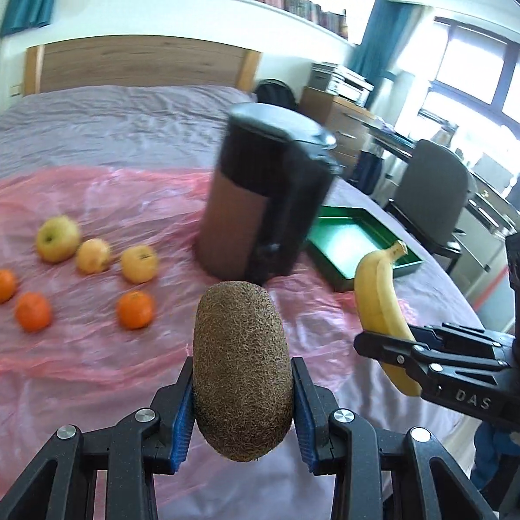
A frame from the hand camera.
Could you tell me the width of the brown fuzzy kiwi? The brown fuzzy kiwi measures 3.7 cm across.
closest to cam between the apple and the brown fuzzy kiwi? For the apple versus the brown fuzzy kiwi, closer to the camera is the brown fuzzy kiwi.
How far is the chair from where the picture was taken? The chair appears at a camera distance of 97.8 cm.
